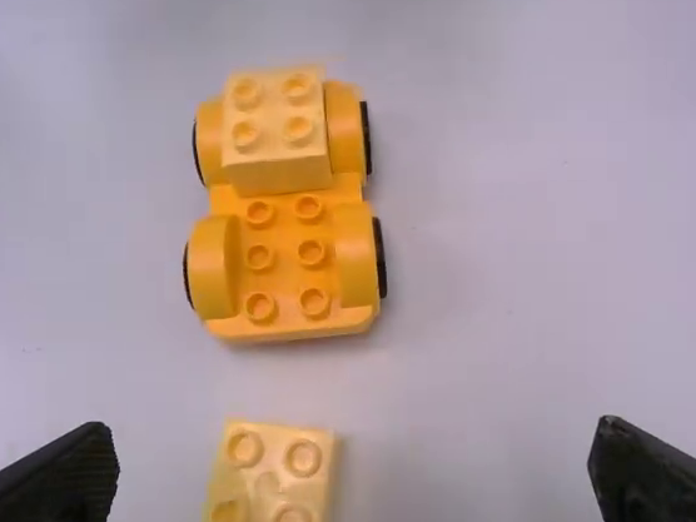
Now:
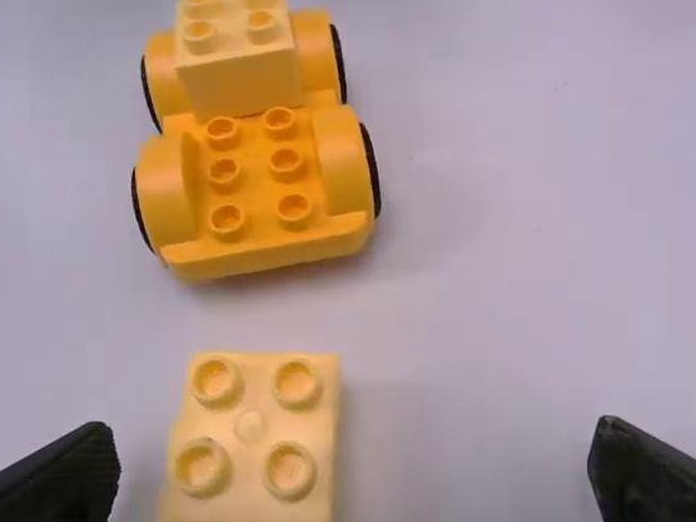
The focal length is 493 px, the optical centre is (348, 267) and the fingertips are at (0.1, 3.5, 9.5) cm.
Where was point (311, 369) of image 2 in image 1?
[313, 448]
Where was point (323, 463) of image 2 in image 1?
[317, 520]
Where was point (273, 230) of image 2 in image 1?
[296, 317]
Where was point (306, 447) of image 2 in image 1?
[305, 507]
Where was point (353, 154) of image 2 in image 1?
[365, 255]
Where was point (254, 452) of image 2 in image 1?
[268, 506]
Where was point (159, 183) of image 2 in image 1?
[206, 265]
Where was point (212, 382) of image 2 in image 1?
[240, 448]
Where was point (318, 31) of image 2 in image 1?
[349, 114]
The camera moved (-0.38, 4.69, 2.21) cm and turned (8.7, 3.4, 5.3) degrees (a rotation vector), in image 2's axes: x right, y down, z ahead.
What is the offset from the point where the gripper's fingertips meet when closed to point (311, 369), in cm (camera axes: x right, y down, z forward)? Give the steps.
Match in image 1: (313, 448)
Lens distortion: small
Without the rotation = (313, 448) rotated by (-8.7, -3.4, -5.3) degrees = (302, 544)
Disparity in y = 544 - 369 = 175 px
Pixels from centre = 544 - 267 = 277 px
Depth = (focal length * move down - pixels from centre * move ahead) / disparity = (493 * 4.69 - 277 * 2.21) / 175 = (2312.17 - 612.17) / 175 = 1700 / 175 = 9.7 cm
Right of the camera = (x - centre x) * depth / focal length = (311 - 348) * 9.7 / 493 = -0.7 cm
Down from the camera = (y - centre y) * depth / focal length = (369 - 267) * 9.7 / 493 = 2.0 cm
Offset = (right, down, depth) - fingertips = (-0.7, 2.0, 9.7) - (0.1, 3.5, 9.5) = (-0.8, -1.5, 0.2) cm
Between the fingers? maybe
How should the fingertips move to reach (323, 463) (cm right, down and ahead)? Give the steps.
Match in image 1: (317, 520)
Lens distortion: small
Without the rotation = (317, 520) rotated by (-8.7, -3.4, -5.3) degrees = (313, 628)
Disparity in y = 628 - 463 = 165 px
Pixels from centre = 628 - 267 = 361 px
Depth = (focal length * move down - pixels from centre * move ahead) / disparity = (493 * 4.69 - 361 * 2.21) / 165 = (2312.17 - 797.81) / 165 = 1514.36 / 165 = 9.2 cm
Right of the camera = (x - centre x) * depth / focal length = (323 - 348) * 9.2 / 493 = -0.5 cm
Down from the camera = (y - centre y) * depth / focal length = (463 - 267) * 9.2 / 493 = 3.7 cm
Offset = (right, down, depth) - fingertips = (-0.5, 3.7, 9.2) - (0.1, 3.5, 9.5) = (-0.6, 0.2, -0.3) cm
Between the fingers? yes
